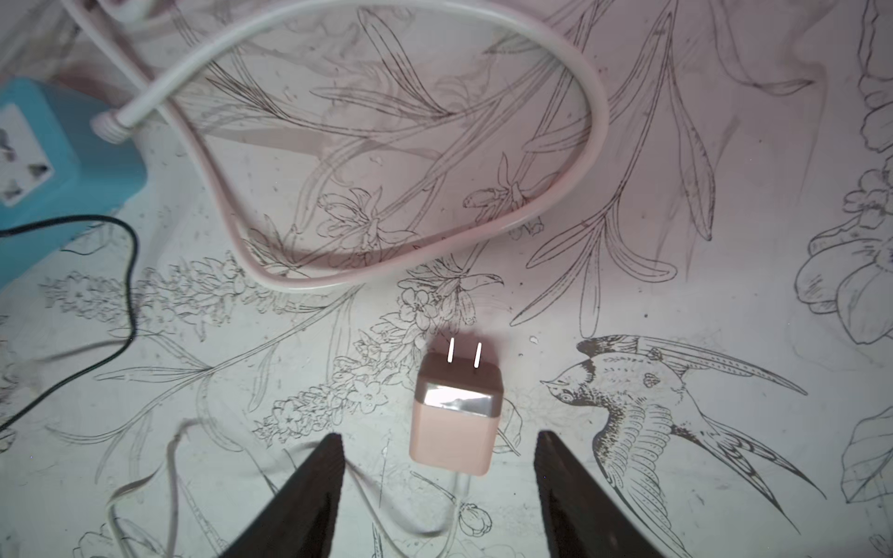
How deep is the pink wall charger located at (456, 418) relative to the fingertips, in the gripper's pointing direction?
around 1.5 inches
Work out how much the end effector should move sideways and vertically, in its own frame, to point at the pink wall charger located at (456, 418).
right 0.3 inches / down 1.3 inches
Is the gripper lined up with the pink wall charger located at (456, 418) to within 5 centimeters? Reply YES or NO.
YES
